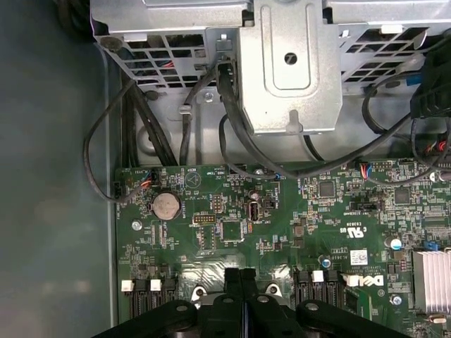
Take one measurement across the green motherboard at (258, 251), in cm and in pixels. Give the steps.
Physical size: about 24.7 cm
Opposite edges: (117, 251), (445, 251)
Size in pixels = 445 - 117 = 328 px
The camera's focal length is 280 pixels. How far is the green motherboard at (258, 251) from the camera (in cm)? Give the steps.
Distance from the camera = focal length * physical size / size in pixels = 280 * 24.7 / 328 = 21.1 cm
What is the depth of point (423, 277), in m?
0.202
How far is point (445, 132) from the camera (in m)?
0.207
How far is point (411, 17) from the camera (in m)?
0.139
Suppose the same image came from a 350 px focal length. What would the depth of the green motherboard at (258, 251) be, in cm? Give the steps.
Distance from the camera = focal length * physical size / size in pixels = 350 * 24.7 / 328 = 26.4 cm
